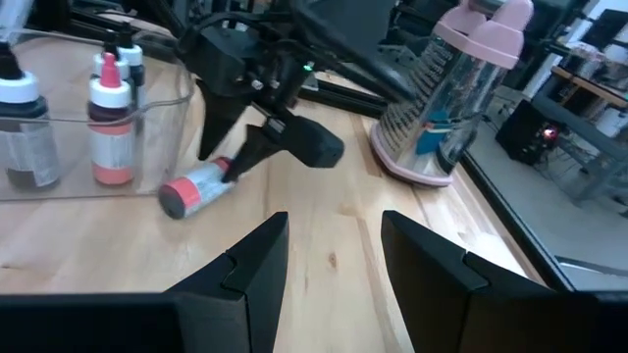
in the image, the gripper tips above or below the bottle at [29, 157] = below
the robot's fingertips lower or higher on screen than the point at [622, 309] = higher
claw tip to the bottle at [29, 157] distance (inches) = 11
